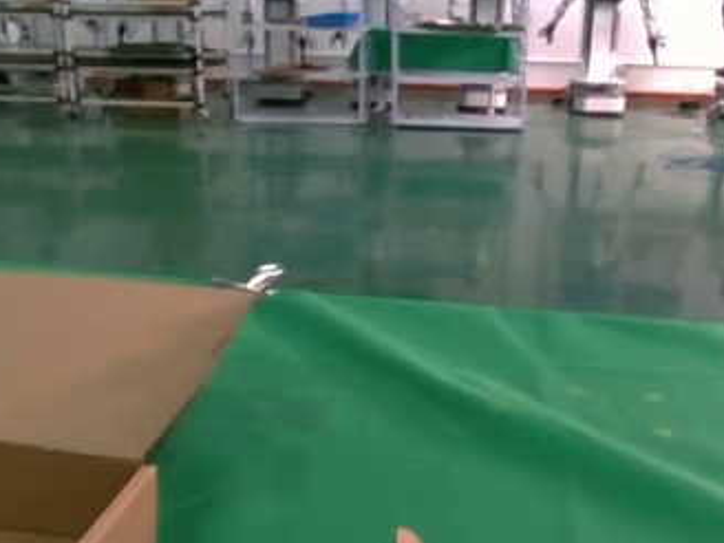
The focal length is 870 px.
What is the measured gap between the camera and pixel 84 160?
4458 mm

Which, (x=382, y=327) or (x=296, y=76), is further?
(x=296, y=76)

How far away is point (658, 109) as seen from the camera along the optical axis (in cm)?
560.0

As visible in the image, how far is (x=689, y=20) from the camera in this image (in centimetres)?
540.4

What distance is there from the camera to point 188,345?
0.563 metres

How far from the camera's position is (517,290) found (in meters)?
2.943

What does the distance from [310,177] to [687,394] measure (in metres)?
3.625

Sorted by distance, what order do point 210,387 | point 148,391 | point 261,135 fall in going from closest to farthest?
point 148,391 < point 210,387 < point 261,135

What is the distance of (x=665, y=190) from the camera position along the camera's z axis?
4042mm

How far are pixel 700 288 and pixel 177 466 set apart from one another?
2.725 metres

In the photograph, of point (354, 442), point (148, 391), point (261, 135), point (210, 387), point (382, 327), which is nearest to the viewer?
point (148, 391)

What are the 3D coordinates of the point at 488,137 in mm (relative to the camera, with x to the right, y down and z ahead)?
(735, -767, 5001)

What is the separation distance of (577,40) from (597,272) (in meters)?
2.872

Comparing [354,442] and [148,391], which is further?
[354,442]

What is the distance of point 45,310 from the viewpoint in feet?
1.982

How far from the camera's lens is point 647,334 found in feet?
2.528

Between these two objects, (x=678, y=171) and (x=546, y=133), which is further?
(x=546, y=133)

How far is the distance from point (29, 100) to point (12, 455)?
18.060 ft

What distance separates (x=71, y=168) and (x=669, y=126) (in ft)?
11.227

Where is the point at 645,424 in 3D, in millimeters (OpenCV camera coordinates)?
(207, 112, 619)

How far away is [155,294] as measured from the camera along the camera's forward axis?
0.622m

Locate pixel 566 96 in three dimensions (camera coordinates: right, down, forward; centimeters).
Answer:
(132.8, -113.7, 561.0)

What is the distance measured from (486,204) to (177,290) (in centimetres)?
333.0
